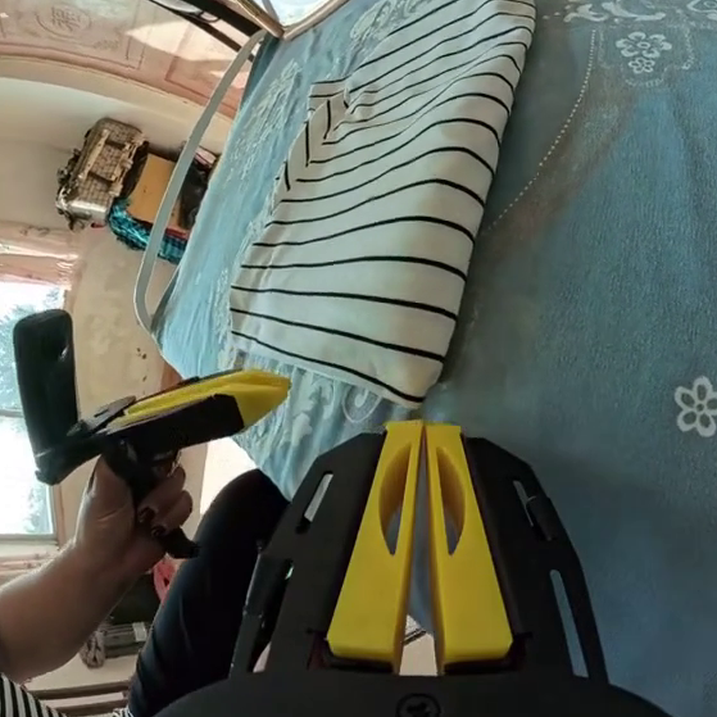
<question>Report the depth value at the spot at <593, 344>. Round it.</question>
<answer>Roughly 18 centimeters</answer>
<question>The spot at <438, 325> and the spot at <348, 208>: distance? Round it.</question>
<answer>Roughly 18 centimeters</answer>
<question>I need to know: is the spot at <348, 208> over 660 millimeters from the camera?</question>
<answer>No</answer>
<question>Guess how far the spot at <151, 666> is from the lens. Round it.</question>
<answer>Roughly 34 centimeters</answer>
